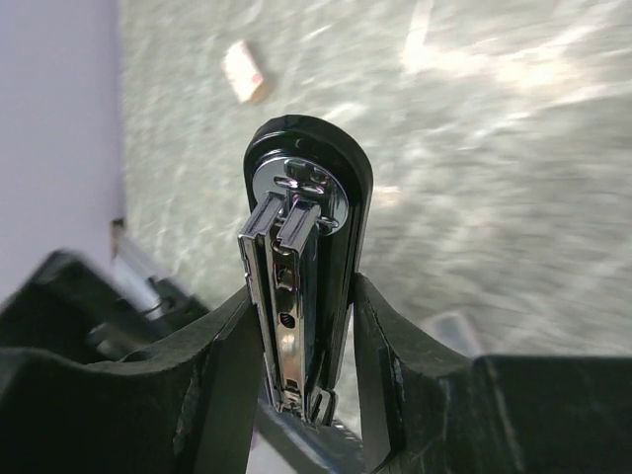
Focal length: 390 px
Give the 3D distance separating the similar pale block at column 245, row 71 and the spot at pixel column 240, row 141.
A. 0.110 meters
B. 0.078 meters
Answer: B
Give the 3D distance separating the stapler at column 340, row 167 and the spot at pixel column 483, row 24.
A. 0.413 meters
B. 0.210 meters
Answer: B
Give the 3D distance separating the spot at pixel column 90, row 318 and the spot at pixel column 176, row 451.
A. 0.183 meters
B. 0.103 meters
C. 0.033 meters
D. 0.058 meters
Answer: A
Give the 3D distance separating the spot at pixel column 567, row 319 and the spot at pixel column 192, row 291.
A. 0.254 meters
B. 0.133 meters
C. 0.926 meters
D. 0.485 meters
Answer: D
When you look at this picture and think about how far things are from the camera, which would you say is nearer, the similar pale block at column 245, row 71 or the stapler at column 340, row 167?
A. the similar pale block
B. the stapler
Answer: B
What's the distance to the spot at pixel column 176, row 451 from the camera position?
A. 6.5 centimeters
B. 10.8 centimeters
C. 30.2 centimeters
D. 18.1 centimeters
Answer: A
